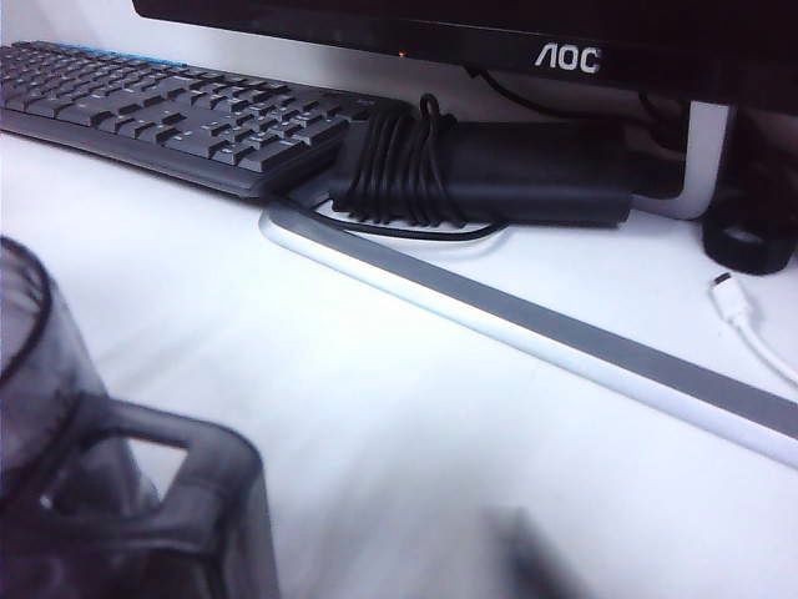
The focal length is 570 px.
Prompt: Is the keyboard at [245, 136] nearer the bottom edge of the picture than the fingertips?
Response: No

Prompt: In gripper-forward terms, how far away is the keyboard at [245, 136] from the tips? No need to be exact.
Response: Around 10 inches

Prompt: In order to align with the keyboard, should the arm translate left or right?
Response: Left

